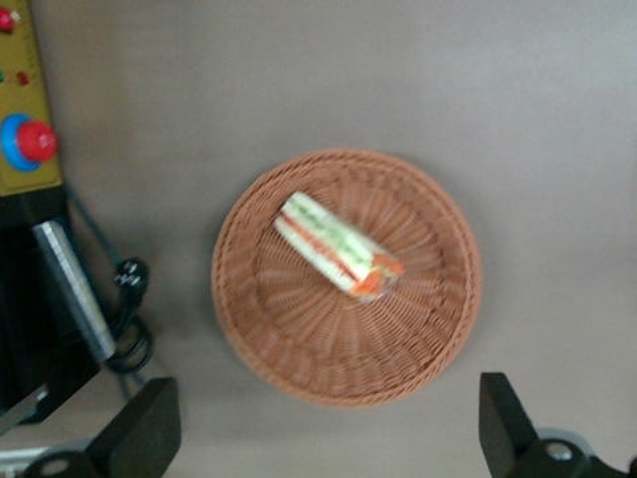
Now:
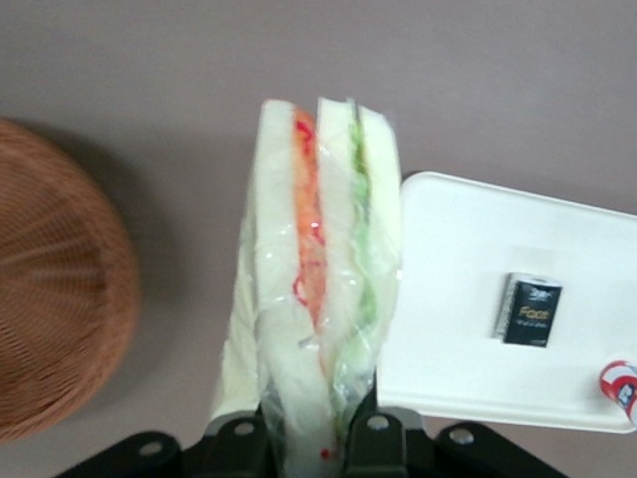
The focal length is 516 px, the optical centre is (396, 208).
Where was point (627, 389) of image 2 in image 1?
out of view
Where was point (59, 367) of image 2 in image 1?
[423, 333]
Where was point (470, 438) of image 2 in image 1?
on the gripper
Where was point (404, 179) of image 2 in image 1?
out of view
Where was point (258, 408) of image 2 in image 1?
on the gripper
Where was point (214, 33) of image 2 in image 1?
[488, 47]
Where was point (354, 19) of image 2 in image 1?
[595, 4]
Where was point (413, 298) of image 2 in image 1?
out of view
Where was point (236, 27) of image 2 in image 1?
[504, 37]
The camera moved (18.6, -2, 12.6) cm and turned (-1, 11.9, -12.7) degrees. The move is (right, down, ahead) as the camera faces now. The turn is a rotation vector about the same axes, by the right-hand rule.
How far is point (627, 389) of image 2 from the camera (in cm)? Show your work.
In image 1: out of view, so can't triangulate
Depth ~ 55.7 cm
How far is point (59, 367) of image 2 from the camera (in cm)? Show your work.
In image 1: (423, 333)
Lens distortion: small
Corrected for the turn = (423, 333) rotated by (1, -11.9, 12.7) degrees = (288, 316)
Parallax in x = 288 - 59 = 229 px
Pixels from centre = 288 - 396 = -108 px
Depth = (focal length * move right - pixels from centre * move ahead) / parallax = (516 * 18.6 - (-108) * 12.6) / 229 = (9597.6 - (-1360.8)) / 229 = 10958.4 / 229 = 47.9 cm
